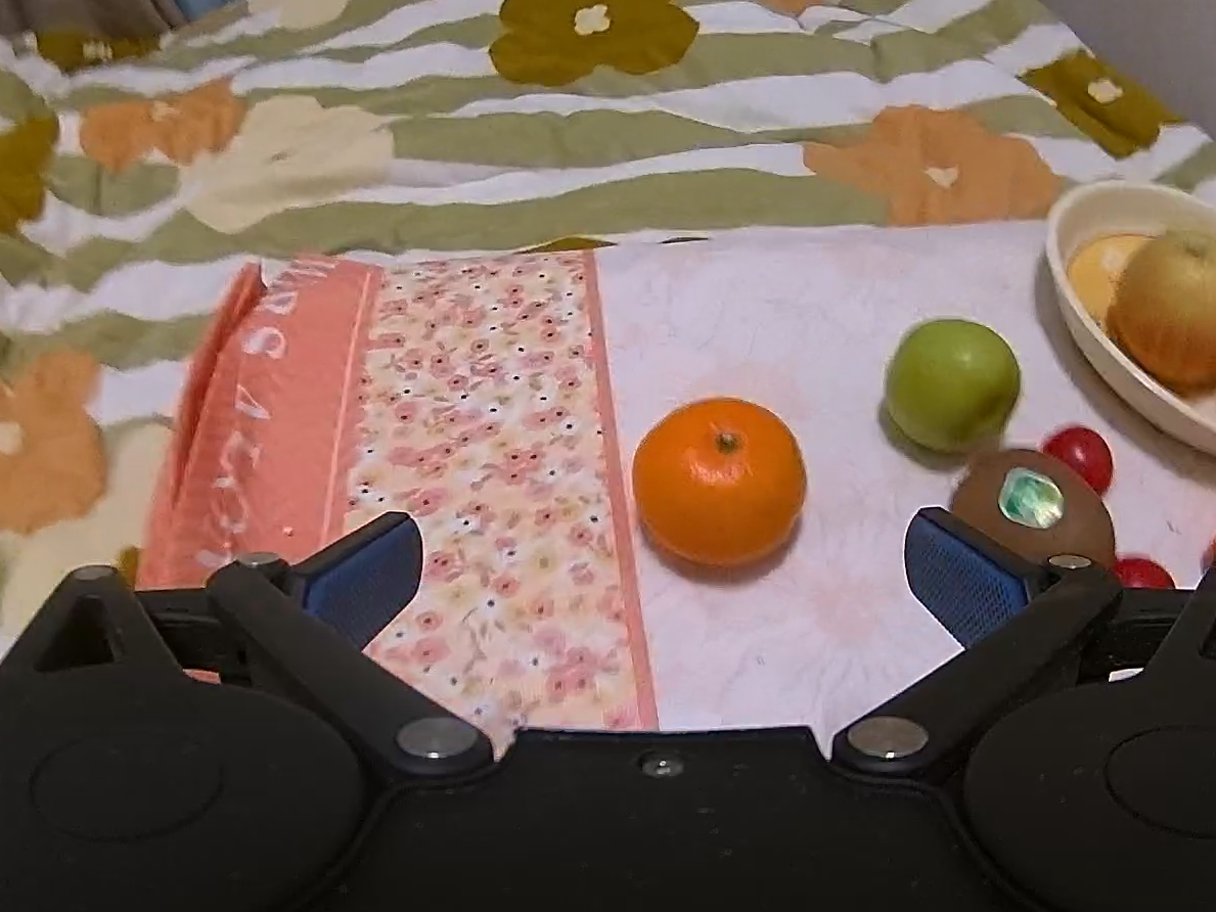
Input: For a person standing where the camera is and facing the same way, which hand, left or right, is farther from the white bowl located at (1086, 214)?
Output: Left.
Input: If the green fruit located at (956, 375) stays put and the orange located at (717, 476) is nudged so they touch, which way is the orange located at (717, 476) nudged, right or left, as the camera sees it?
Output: Right.
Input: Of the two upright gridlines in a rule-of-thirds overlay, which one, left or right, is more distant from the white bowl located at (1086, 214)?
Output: Left.
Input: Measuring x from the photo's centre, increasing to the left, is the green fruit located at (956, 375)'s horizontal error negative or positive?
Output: Negative.
